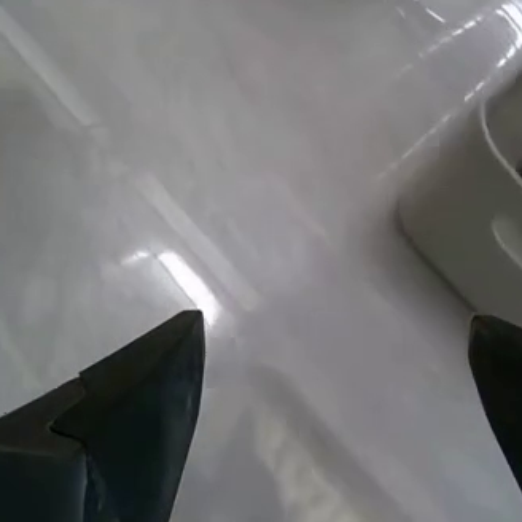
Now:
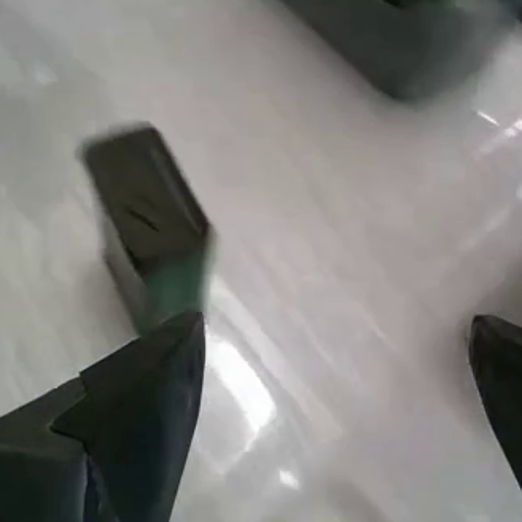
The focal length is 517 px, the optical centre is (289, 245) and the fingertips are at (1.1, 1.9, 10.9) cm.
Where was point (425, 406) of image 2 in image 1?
[351, 289]
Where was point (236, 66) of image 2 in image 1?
out of view
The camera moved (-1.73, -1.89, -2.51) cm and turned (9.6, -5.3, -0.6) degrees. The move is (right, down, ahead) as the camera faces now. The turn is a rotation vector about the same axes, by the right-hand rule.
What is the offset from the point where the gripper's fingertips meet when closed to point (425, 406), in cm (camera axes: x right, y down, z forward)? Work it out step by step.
In image 1: (351, 289)
Lens distortion: small
With the camera's turn undone = (351, 289) rotated by (-9.6, 5.3, 0.6) degrees = (402, 381)
Disparity in y = 381 - 406 = -25 px
Pixels from centre = 381 - 245 = 136 px
Depth = (focal length · move down - pixels from centre · move ahead) / disparity = (517 · (-1.89) - 136 · (-2.51)) / (-25) = (-977.13 - (-341.36)) / (-25) = -635.77 / (-25) = 25.4 cm
Right of the camera = (x - centre x) · depth / focal length = (425 - 289) · 25.4 / 517 = 6.7 cm
Down from the camera = (y - centre y) · depth / focal length = (406 - 245) · 25.4 / 517 = 7.9 cm
From the fingertips = (right, down, depth) - fingertips = (6.7, 7.9, 25.4) - (1.1, 1.9, 10.9) = (5.6, 6.0, 14.5) cm
Between the fingers? no
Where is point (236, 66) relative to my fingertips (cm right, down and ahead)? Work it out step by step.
In image 1: out of view, so can't triangulate
Depth ≈ 33.4 cm
Right of the camera = (x - centre x) · depth / focal length = (236 - 289) · 33.4 / 517 = -3.4 cm
Down from the camera = (y - centre y) · depth / focal length = (66 - 245) · 33.4 / 517 = -11.6 cm
From the fingertips = (right, down, depth) - fingertips = (-3.4, -11.6, 33.4) - (1.1, 1.9, 10.9) = (-4.5, -13.5, 22.5) cm
Between the fingers? no
